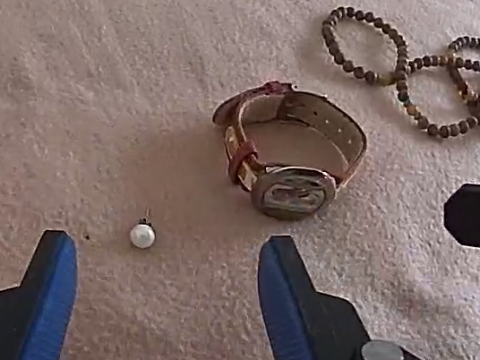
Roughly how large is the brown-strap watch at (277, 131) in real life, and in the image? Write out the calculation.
True size ≈ 5.7 cm
Edge pixels: (244, 92), (334, 197)
Size in pixels = √((334 − 244)² + (197 − 92)²) = 138 px
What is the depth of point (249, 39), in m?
0.286
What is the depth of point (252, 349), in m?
0.170
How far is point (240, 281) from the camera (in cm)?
18.7
